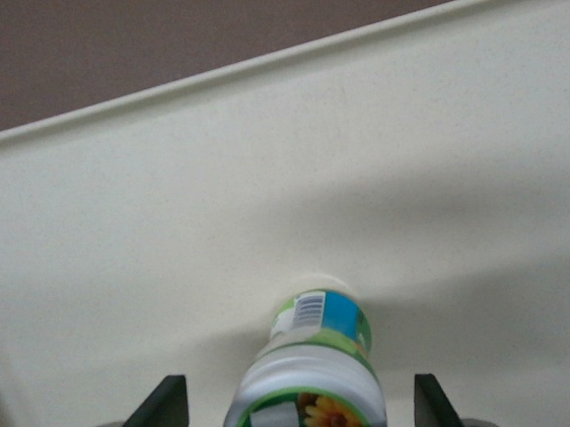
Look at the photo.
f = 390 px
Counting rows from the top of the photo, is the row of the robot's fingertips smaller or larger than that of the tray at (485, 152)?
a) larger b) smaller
a) larger
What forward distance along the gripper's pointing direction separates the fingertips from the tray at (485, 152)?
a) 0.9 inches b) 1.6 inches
b) 1.6 inches
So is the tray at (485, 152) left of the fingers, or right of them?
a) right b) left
a) right
